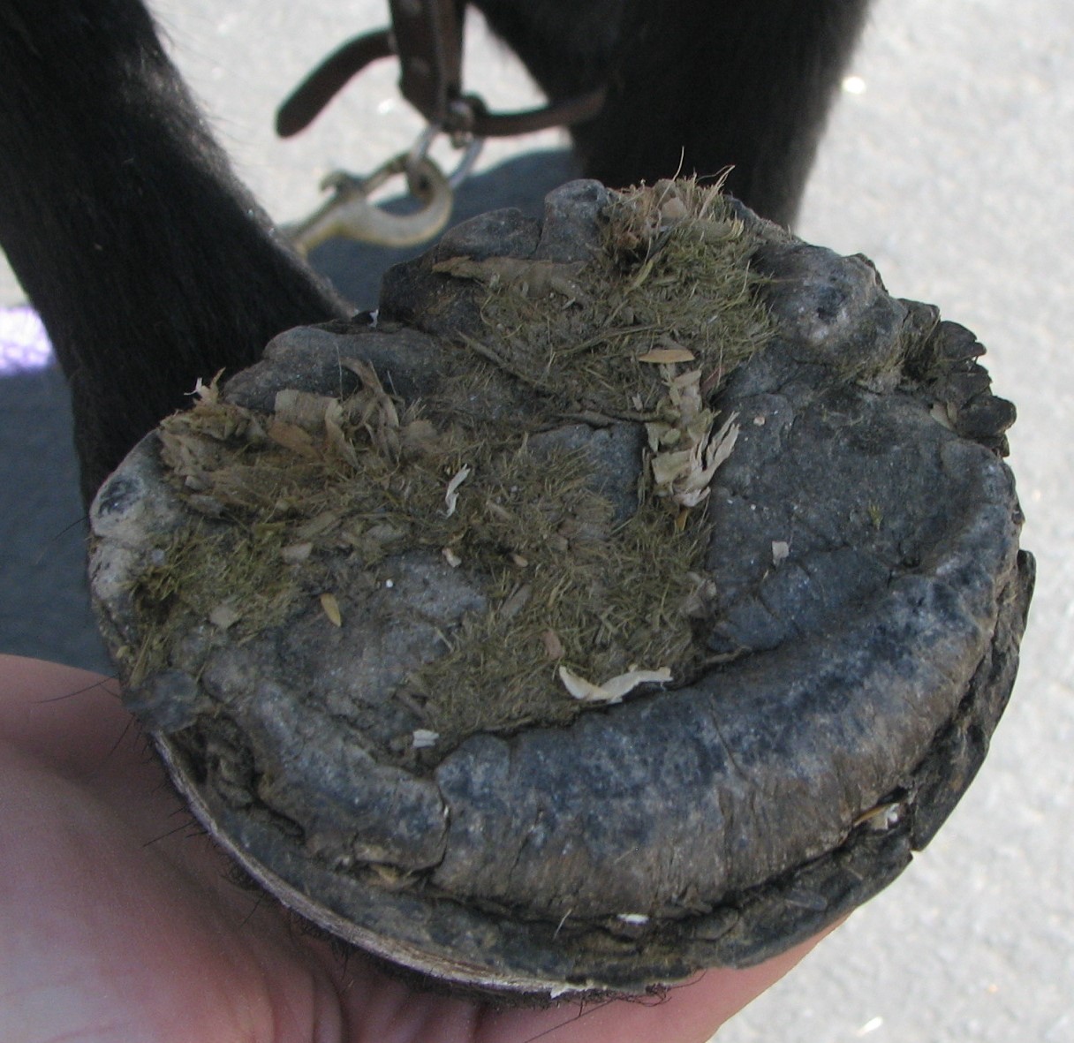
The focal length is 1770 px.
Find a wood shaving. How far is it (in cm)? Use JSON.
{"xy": [611, 684], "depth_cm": 26.0}
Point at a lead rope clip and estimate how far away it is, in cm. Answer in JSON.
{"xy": [378, 219], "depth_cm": 44.4}
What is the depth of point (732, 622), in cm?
26.4
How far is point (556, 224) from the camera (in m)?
0.292
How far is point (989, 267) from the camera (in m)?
0.594
